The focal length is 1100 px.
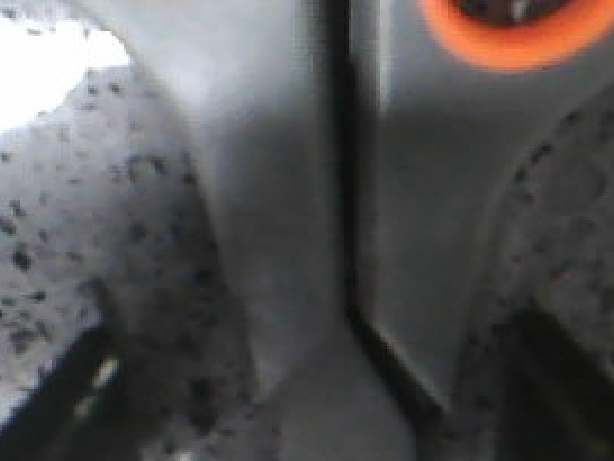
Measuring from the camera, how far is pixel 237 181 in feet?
0.371

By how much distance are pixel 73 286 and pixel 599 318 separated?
0.060 metres

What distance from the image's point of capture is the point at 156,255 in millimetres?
125

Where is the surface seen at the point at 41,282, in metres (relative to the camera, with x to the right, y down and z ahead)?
(-0.030, 0.006, 0.126)

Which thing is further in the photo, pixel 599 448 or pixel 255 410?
pixel 255 410

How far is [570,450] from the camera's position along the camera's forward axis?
0.301 feet

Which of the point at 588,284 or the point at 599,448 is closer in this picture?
the point at 599,448

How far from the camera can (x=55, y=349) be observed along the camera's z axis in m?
0.129

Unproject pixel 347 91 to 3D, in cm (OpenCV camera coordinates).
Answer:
(0.4, -1.4, 11.2)

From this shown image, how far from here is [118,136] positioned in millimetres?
120

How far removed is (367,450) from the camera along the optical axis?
12.6 cm

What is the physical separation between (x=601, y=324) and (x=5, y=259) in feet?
0.223

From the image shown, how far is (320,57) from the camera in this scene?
108mm

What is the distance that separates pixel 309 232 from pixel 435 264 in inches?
0.54

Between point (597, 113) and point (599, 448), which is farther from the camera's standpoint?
point (597, 113)

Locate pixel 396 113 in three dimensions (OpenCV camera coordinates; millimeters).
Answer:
(9, -12, 109)

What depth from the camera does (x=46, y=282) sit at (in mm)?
126

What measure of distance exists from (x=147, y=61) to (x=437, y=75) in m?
0.029

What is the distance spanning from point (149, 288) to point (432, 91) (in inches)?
1.61

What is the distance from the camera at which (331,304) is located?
0.119 m

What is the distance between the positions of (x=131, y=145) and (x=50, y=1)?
0.018 m
